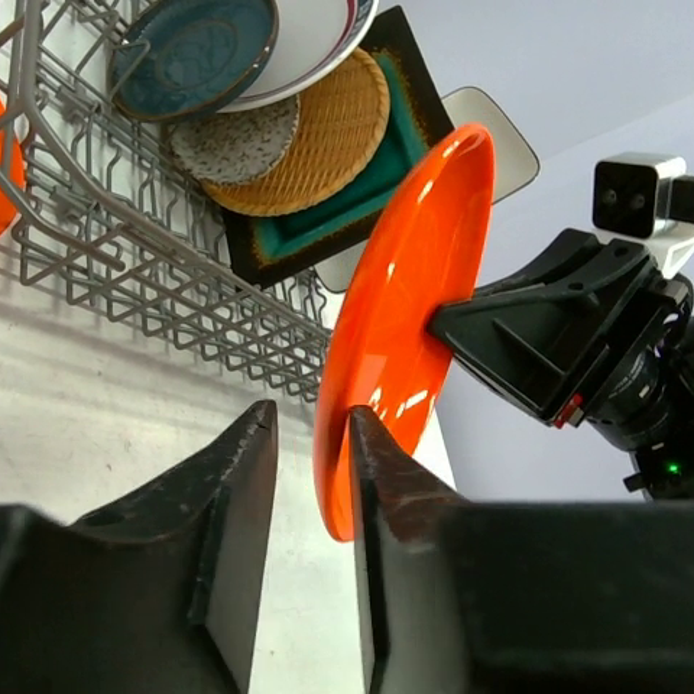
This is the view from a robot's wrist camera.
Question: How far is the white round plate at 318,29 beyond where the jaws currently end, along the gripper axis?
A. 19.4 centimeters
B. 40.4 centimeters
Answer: B. 40.4 centimeters

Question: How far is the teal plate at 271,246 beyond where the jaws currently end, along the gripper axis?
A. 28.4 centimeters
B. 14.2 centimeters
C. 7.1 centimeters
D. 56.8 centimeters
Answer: A. 28.4 centimeters

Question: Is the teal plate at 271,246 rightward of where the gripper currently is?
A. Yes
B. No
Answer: B. No

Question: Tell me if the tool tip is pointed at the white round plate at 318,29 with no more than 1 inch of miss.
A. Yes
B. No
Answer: B. No

